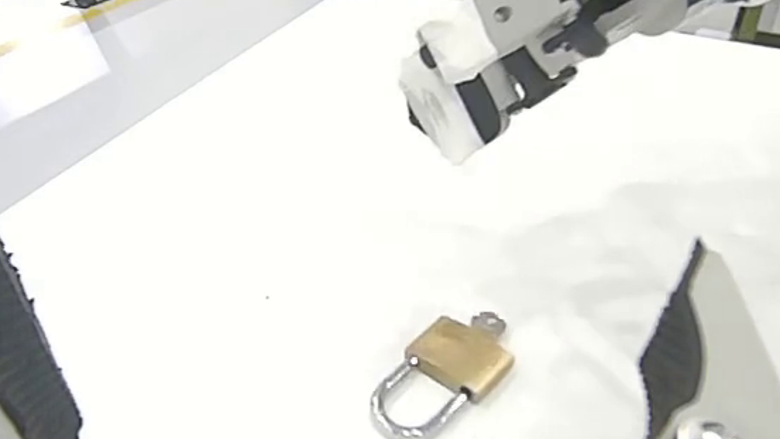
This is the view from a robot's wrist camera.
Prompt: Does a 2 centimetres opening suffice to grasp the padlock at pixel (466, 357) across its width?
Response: no

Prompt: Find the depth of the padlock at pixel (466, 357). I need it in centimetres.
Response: 33.3 centimetres

